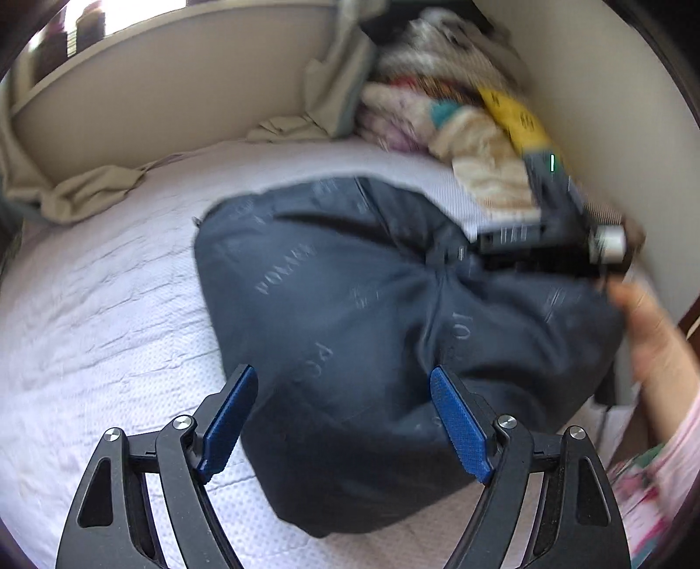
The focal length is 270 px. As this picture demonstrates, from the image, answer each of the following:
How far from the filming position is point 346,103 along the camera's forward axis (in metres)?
0.64

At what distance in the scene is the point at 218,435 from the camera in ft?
0.22

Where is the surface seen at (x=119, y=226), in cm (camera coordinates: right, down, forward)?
(-46.9, -15.2, 41.0)

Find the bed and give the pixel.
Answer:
(109, 307)

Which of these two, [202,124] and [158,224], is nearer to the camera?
[158,224]

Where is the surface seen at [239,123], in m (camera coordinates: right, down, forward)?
(-0.346, -0.589, 0.724)

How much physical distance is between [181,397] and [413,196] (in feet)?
1.03

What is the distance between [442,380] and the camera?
0.10 m

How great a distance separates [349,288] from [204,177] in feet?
1.82

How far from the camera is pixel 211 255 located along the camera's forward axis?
247 mm

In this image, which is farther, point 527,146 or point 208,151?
point 208,151

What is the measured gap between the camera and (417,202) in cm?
25.6

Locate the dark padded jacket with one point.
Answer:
[371,315]

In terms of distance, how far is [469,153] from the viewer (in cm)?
53.6

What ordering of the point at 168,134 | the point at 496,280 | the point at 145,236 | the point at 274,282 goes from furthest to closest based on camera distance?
the point at 168,134
the point at 145,236
the point at 274,282
the point at 496,280

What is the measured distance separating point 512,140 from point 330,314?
694 mm

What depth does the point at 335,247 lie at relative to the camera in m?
0.23

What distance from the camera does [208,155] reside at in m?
0.66

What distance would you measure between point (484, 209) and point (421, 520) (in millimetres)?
509
